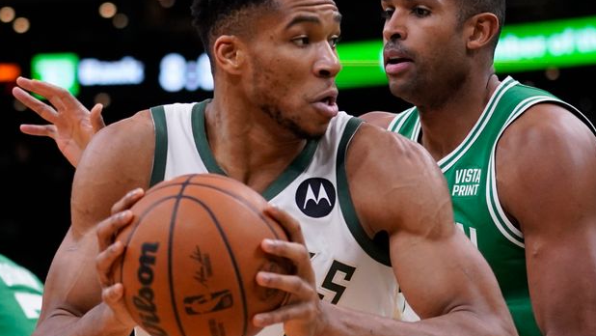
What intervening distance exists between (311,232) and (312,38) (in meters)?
0.57

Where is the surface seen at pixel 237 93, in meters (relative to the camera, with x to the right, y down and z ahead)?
(-0.19, -0.23, 3.55)

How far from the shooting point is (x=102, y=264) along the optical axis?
2.75 meters

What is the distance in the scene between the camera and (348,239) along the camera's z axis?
335cm

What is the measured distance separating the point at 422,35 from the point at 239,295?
206cm

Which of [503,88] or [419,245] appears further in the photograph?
[503,88]

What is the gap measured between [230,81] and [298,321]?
3.50 ft

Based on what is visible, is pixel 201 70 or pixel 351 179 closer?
pixel 351 179

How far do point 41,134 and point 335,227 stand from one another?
1680mm

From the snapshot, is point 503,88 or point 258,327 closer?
point 258,327

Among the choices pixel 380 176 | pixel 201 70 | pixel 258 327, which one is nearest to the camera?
pixel 258 327

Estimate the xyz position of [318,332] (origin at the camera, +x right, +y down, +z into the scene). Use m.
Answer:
(0.05, 0.40, 2.80)

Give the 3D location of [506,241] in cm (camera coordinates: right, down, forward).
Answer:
(74, 26, 405)

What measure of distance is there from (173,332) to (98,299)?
585 millimetres

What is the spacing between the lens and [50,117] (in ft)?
14.7

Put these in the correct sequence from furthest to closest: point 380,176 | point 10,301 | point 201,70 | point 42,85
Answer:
1. point 201,70
2. point 10,301
3. point 42,85
4. point 380,176

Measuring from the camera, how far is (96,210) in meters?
3.35

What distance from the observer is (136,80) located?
47.5ft

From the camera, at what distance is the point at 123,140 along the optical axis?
3.43 m

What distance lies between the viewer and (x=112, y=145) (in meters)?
3.42

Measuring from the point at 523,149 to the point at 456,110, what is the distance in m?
0.49

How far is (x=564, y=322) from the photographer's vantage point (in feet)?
12.3

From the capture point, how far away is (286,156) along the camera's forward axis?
3541mm
